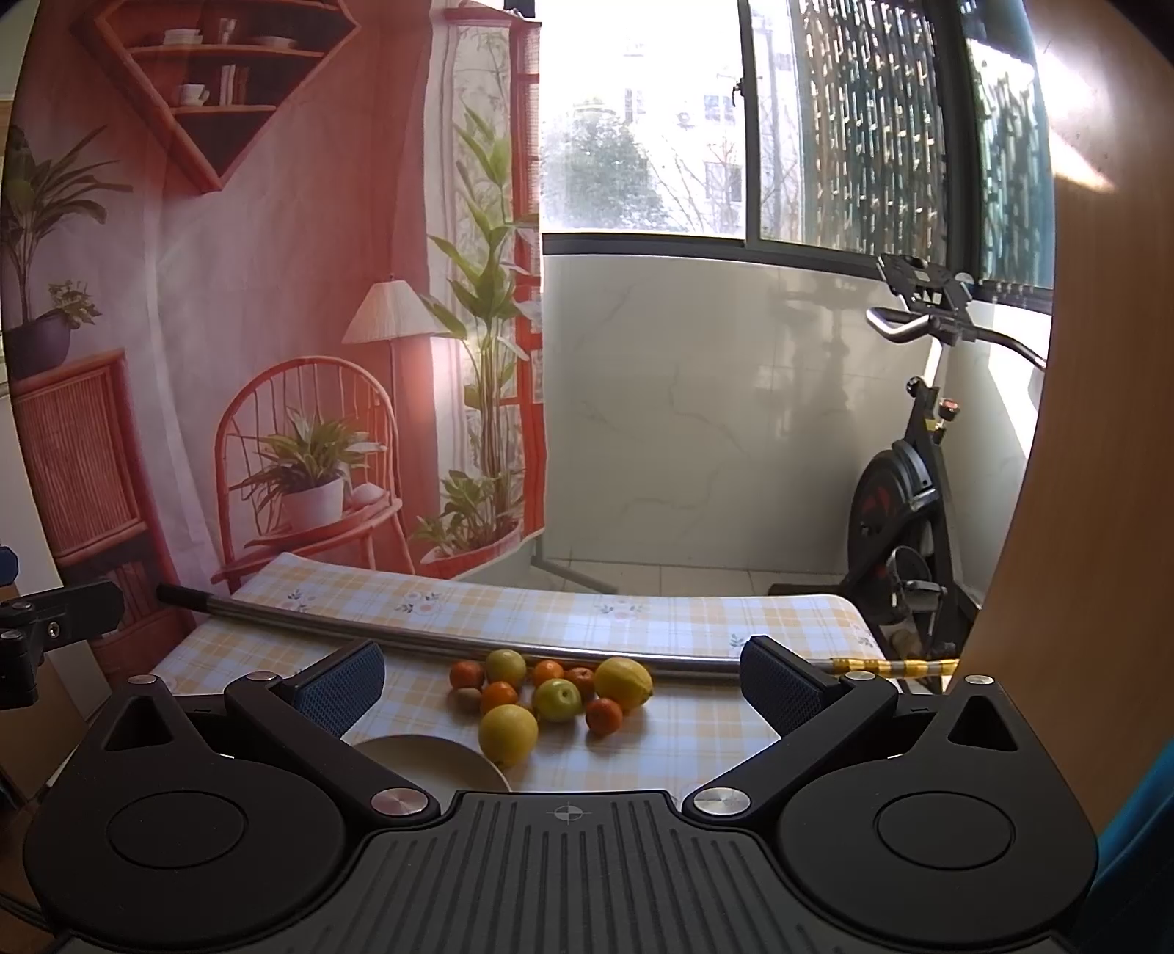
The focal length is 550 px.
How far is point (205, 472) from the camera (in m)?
0.810
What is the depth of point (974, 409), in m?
1.166
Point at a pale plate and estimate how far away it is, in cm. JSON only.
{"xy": [442, 766], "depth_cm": 47.4}
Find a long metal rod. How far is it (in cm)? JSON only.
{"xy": [397, 637], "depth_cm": 64.3}
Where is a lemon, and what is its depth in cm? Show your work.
Location: (621, 680)
Opposite edges: (598, 667), (649, 697)
Size in the image = sqrt((649 - 598)^2 + (697 - 667)^2) = 59 px
Physical size: about 6.2 cm
Depth = focal length * physical size / size in the image = 550 * 6.2 / 59 = 57.8 cm
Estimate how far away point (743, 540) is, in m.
1.737
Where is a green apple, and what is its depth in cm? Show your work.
Location: (556, 700)
Opposite edges: (533, 703), (580, 696)
Size in the image = sqrt((580 - 533)^2 + (703 - 696)^2) = 48 px
Physical size: about 4.8 cm
Depth = focal length * physical size / size in the image = 550 * 4.8 / 48 = 55.0 cm
